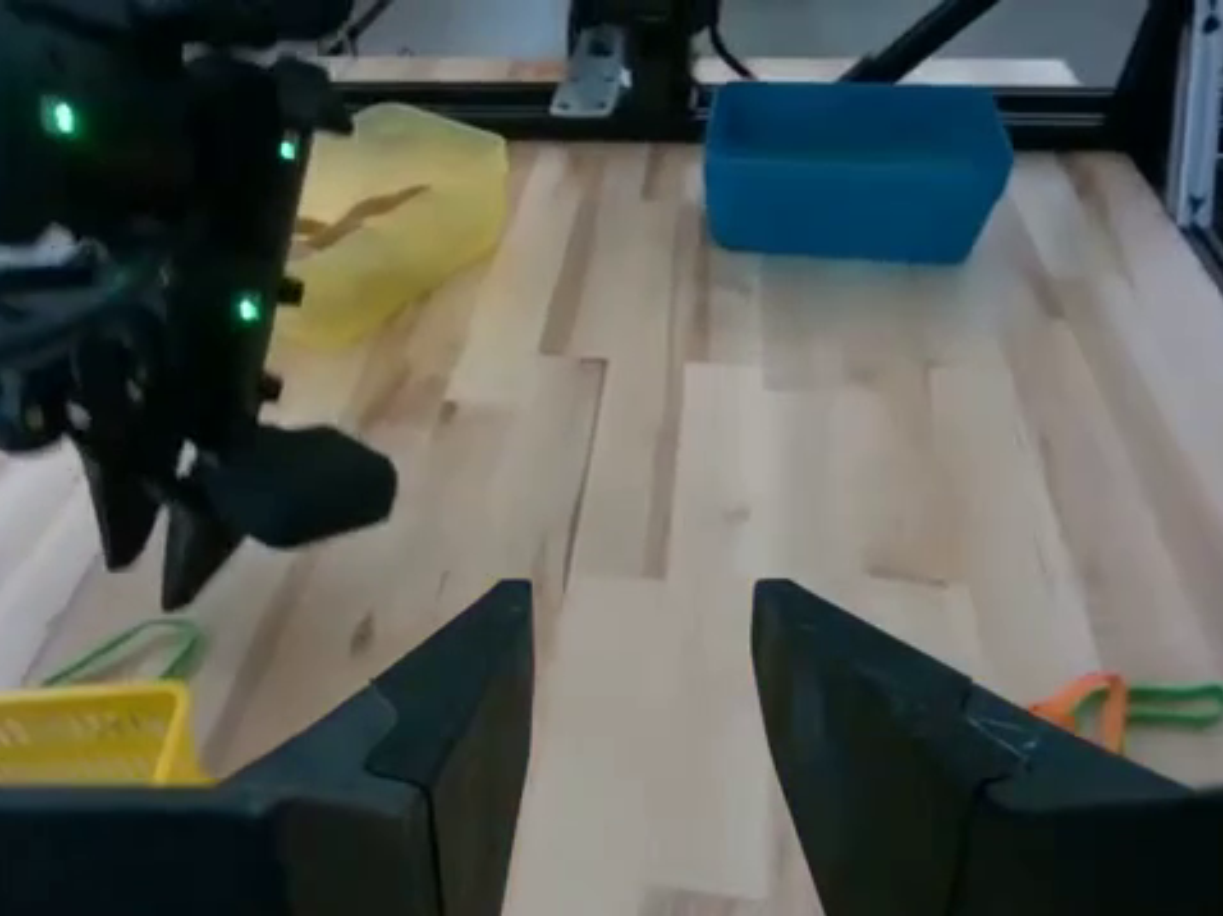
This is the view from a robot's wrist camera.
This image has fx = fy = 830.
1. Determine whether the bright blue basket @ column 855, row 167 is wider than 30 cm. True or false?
False.
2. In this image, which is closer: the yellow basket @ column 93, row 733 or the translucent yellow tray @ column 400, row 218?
The yellow basket.
